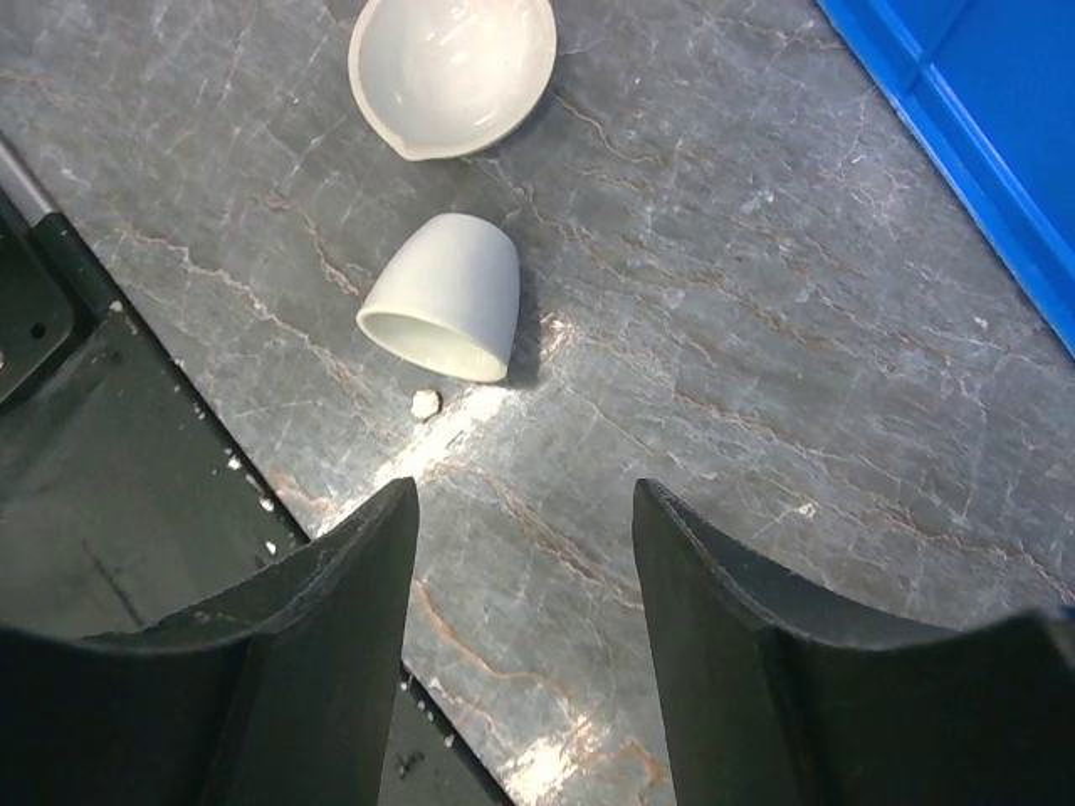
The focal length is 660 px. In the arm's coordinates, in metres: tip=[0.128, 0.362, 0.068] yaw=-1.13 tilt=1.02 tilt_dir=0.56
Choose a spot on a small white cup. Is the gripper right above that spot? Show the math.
Small white cup: at (442, 306)
Where the gripper would land: (559, 497)
Offset right in the picture ~ -0.024 m
Offset up in the picture ~ 0.049 m
Picture right, in the arm's axes = (cos(yaw), sin(yaw)) = (cos(-1.13), sin(-1.13)) = (0.427, -0.904)
Picture up, in the arm's axes = (-sin(yaw), cos(yaw)) = (0.904, 0.427)
Move = offset right * picture right + offset up * picture up = -0.024 * (0.427, -0.904) + 0.049 * (0.904, 0.427) = (0.034, 0.043) m
New position = tip + move = (0.128, 0.362) + (0.034, 0.043) = (0.162, 0.405) m
Length of the move = sqrt(0.034**2 + 0.043**2) = 0.055 m
Lined up (within 0.02 m)? 0.055 >= 0.02, so no
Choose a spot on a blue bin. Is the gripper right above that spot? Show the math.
Blue bin: at (976, 74)
Where the gripper would land: (559, 497)
Offset right in the picture ~ 0.110 m
Offset up in the picture ~ 0.102 m
Picture right, in the arm's axes = (cos(yaw), sin(yaw)) = (cos(-1.13), sin(-1.13)) = (0.427, -0.904)
Picture up, in the arm's axes = (-sin(yaw), cos(yaw)) = (0.904, 0.427)
Move = offset right * picture right + offset up * picture up = 0.110 * (0.427, -0.904) + 0.102 * (0.904, 0.427) = (0.139, -0.056) m
New position = tip + move = (0.128, 0.362) + (0.139, -0.056) = (0.267, 0.306) m
Length of the move = sqrt(0.139**2 + (-0.056)**2) = 0.150 m
Lined up (within 0.02 m)? 0.150 >= 0.02, so no
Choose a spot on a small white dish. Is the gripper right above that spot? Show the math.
Small white dish: at (449, 74)
Where the gripper would land: (559, 497)
Offset right in the picture ~ -0.031 m
Offset up in the picture ~ 0.133 m
Picture right, in the arm's axes = (cos(yaw), sin(yaw)) = (cos(-1.13), sin(-1.13)) = (0.427, -0.904)
Picture up, in the arm's axes = (-sin(yaw), cos(yaw)) = (0.904, 0.427)
Move = offset right * picture right + offset up * picture up = -0.031 * (0.427, -0.904) + 0.133 * (0.904, 0.427) = (0.107, 0.085) m
New position = tip + move = (0.128, 0.362) + (0.107, 0.085) = (0.235, 0.447) m
Length of the move = sqrt(0.107**2 + 0.085**2) = 0.137 m
Lined up (within 0.02 m)? 0.137 >= 0.02, so no
